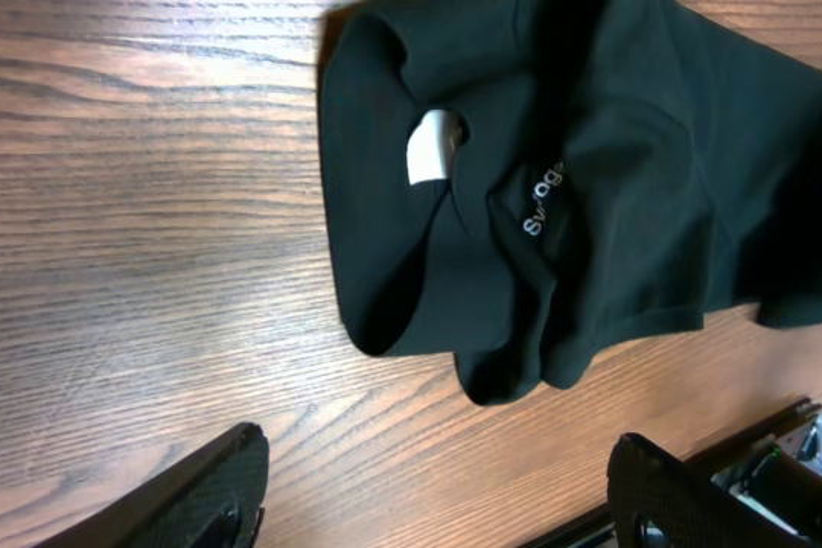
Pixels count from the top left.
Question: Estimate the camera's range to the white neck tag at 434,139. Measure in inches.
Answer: 8.7

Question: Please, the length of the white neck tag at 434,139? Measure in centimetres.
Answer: 3.2

